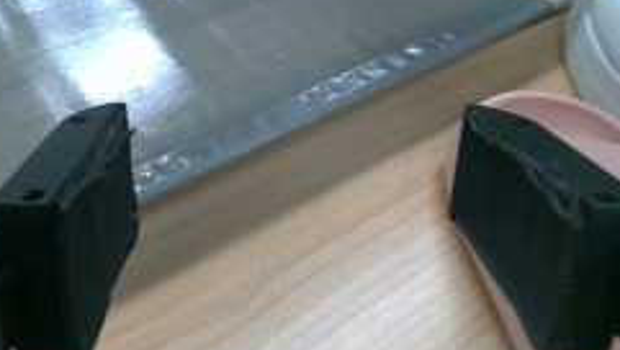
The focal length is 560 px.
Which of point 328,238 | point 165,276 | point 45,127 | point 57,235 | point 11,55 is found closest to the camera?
point 57,235

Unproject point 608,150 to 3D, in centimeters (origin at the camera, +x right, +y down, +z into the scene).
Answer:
(12.4, -1.1, 24.5)

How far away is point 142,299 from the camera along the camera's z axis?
0.253m

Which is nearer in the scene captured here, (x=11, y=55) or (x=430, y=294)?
(x=430, y=294)

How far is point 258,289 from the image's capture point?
0.857 feet

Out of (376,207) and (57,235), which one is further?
(376,207)

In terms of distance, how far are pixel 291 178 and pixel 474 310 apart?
11.1 cm

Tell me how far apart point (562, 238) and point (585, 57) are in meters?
0.324

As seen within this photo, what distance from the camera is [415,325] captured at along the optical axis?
0.839 ft

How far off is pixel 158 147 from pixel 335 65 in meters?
0.130

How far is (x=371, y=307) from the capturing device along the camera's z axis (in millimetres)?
259

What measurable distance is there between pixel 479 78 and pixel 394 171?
0.103 m

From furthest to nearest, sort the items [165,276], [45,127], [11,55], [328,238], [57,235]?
1. [11,55]
2. [45,127]
3. [328,238]
4. [165,276]
5. [57,235]

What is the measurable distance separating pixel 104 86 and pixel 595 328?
321mm

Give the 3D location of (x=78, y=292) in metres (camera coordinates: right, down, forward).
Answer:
(-0.032, 0.016, 0.076)

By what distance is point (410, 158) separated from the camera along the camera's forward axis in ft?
1.052

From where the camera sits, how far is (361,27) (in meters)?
0.396

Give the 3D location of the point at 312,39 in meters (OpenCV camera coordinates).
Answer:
(0.001, -0.093, 0.383)

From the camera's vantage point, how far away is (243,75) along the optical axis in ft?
1.166

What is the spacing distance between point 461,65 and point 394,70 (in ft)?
0.157

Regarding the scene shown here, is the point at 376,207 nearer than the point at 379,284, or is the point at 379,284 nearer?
the point at 379,284

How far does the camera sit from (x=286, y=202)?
0.965ft

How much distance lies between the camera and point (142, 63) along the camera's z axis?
1.174 feet
